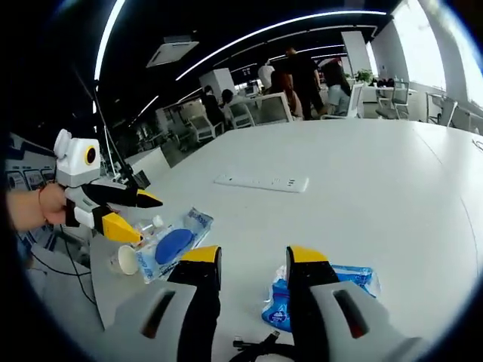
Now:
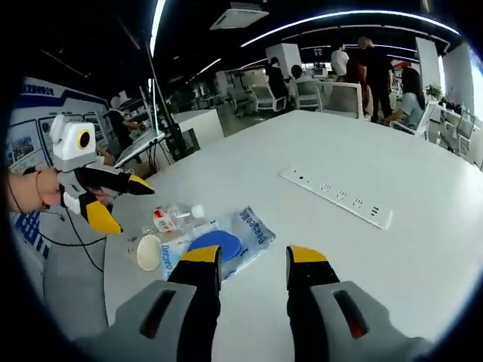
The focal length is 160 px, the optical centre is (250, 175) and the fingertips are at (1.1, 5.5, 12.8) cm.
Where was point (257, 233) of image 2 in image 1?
[201, 221]
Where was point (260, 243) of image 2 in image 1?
[204, 227]
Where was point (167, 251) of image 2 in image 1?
[141, 256]
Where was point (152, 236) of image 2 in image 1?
[127, 247]
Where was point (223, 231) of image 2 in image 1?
[178, 229]
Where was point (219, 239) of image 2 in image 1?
[177, 236]
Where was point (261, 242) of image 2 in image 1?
[205, 226]
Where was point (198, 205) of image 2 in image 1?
[158, 216]
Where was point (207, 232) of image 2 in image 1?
[166, 234]
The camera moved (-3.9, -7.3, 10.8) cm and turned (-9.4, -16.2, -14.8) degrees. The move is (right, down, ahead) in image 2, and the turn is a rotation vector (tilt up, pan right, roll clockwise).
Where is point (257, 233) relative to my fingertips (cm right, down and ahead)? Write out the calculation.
Match in image 1: (201, 221)
Lens distortion: small
Without the rotation = (201, 221) rotated by (9.4, 16.2, 14.8) degrees = (242, 185)
Disparity in y = 185 − 233 = -48 px
Pixels from centre = 185 − 175 = 10 px
Depth = (focal length × move down − pixels from centre × move ahead) ÷ disparity = (160 × (-7.3) − 10 × 10.8) ÷ (-48) = (-1168 − 108) ÷ (-48) = -1276 ÷ (-48) = 26.6 cm
Right of the camera ≈ 1.2 cm
Down from the camera ≈ 10.2 cm
From the fingertips = (right, down, depth) − fingertips = (1.2, 10.2, 26.6) − (1.1, 5.5, 12.8) = (0.1, 4.7, 13.8) cm
If I closed now, would that point be between the fingertips? no
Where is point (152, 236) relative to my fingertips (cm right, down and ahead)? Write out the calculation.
Match in image 1: (127, 247)
Lens distortion: significant, but it mostly cancels in the depth
Without the rotation = (127, 247) rotated by (9.4, 16.2, 14.8) degrees = (182, 187)
Disparity in y = 187 − 236 = -49 px
Pixels from centre = 187 − 175 = 12 px
Depth = (focal length × move down − pixels from centre × move ahead) ÷ disparity = (160 × (-7.3) − 12 × 10.8) ÷ (-49) = (-1168 − 129.6) ÷ (-49) = -1297.6 ÷ (-49) = 26.5 cm
Right of the camera ≈ -20.1 cm
Down from the camera ≈ 12.6 cm
From the fingertips = (right, down, depth) − fingertips = (-20.1, 12.6, 26.5) − (1.1, 5.5, 12.8) = (-21.2, 7.1, 13.7) cm
If I closed now, would that point be between the fingertips? no
